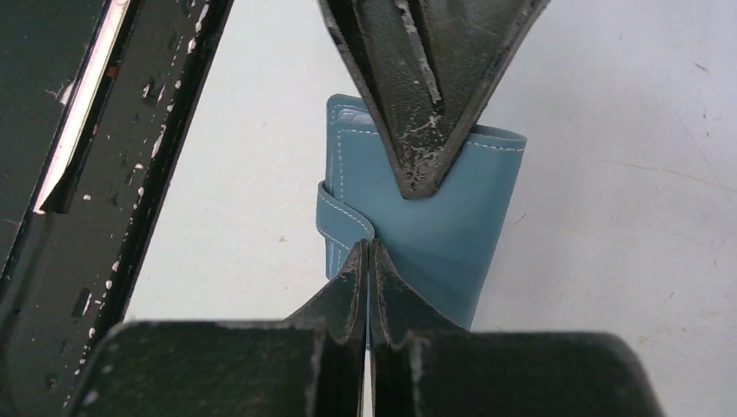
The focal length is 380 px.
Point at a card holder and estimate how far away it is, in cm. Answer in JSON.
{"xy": [443, 235], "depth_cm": 14.8}
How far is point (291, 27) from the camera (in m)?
0.288
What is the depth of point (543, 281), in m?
0.330
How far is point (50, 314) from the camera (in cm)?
24.5
